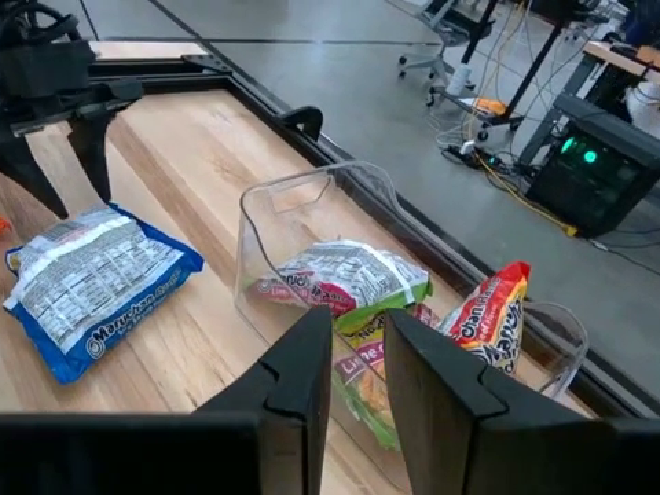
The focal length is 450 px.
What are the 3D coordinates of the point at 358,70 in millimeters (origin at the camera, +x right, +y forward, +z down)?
(229, 3689, -1452)

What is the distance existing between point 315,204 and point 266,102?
0.762ft

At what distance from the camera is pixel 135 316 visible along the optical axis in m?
0.327

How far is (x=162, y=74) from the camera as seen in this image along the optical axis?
668mm

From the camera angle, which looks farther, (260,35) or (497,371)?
(260,35)

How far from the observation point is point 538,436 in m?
0.046

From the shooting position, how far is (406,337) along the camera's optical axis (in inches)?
3.41

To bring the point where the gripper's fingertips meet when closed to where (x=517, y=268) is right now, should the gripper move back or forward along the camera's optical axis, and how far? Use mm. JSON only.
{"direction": "forward", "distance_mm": 225}

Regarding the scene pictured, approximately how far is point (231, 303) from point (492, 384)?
350 mm

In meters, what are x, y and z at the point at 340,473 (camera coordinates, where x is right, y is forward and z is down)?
(0.007, 0.313, 0.160)

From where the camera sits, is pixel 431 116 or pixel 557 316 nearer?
pixel 557 316

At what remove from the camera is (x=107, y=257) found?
0.330 m

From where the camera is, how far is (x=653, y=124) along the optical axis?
107.27 inches

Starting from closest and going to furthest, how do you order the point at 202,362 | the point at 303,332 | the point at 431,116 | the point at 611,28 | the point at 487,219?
the point at 303,332, the point at 202,362, the point at 487,219, the point at 611,28, the point at 431,116

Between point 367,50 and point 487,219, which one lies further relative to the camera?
point 367,50

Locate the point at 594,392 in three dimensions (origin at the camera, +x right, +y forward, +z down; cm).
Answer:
(25.5, 43.3, 14.0)

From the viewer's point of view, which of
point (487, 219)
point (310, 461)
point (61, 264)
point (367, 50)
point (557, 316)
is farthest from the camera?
point (367, 50)

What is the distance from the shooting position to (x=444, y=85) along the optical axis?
3.583m

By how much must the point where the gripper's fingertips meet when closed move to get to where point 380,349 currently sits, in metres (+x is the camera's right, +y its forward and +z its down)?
(0.031, 0.232, 0.059)

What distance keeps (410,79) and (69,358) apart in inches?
156.97

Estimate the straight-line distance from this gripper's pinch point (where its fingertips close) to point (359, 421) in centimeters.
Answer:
26.1

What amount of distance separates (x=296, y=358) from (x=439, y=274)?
0.455 m

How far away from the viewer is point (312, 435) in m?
0.066

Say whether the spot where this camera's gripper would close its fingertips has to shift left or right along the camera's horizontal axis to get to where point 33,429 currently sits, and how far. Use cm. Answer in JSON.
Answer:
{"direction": "left", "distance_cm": 3.1}

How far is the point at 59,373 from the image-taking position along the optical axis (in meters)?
0.287

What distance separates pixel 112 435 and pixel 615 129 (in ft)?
9.902

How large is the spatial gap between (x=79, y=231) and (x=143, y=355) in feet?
0.348
